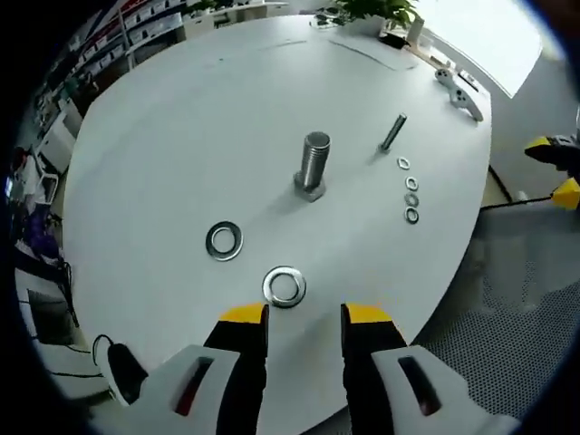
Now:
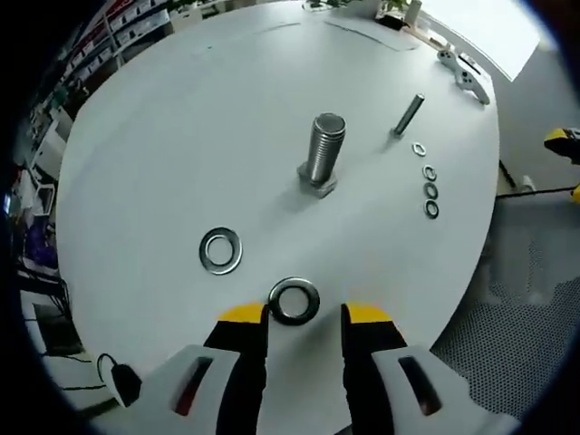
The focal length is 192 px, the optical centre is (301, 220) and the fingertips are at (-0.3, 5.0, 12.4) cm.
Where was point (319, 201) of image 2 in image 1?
[309, 204]
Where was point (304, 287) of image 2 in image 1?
[293, 275]
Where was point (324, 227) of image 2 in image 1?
[313, 226]
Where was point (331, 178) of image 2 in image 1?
[320, 185]
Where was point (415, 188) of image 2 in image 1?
[397, 197]
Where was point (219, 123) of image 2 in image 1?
[227, 132]
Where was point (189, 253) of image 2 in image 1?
[195, 243]
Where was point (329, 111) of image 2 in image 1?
[318, 130]
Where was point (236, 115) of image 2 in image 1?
[242, 126]
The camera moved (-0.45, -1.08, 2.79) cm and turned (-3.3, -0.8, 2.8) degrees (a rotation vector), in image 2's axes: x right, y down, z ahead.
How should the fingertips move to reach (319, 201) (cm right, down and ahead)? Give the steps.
Same point in image 1: (309, 204)
Lens distortion: small
Without the rotation = (309, 204) rotated by (3.3, 0.8, -2.8) degrees = (311, 192)
Disparity in y = 192 − 201 = -9 px, too small to triangulate
Depth by eye ≈ 15.5 cm
Right of the camera = (x − centre x) × depth ÷ focal length = (319 − 301) × 15.5 ÷ 192 = 1.5 cm
Down from the camera = (y − centre y) × depth ÷ focal length = (201 − 220) × 15.5 ÷ 192 = -1.5 cm
From the fingertips = (right, down, depth) − fingertips = (1.5, -1.5, 15.5) − (-0.3, 5.0, 12.4) = (1.8, -6.5, 3.1) cm
Between the fingers? no
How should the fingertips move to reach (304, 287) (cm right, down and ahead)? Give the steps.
Same point in image 1: (293, 275)
Lens distortion: small
Without the rotation = (293, 275) rotated by (3.3, 0.8, -2.8) degrees = (298, 263)
Disparity in y = 263 − 287 = -24 px
Pixels from centre = 263 − 220 = 43 px
Depth = (focal length × move down − pixels from centre × move ahead) ÷ disparity = (192 × (-1.08) − 43 × 2.79) ÷ (-24) = (-207.36 − 119.97) ÷ (-24) = -327.33 ÷ (-24) = 13.6 cm
Right of the camera ≈ 0.2 cm
Down from the camera ≈ 5.0 cm
From the fingertips = (right, down, depth) − fingertips = (0.2, 5.0, 13.6) − (-0.3, 5.0, 12.4) = (0.5, 0.0, 1.2) cm
Between the fingers? maybe
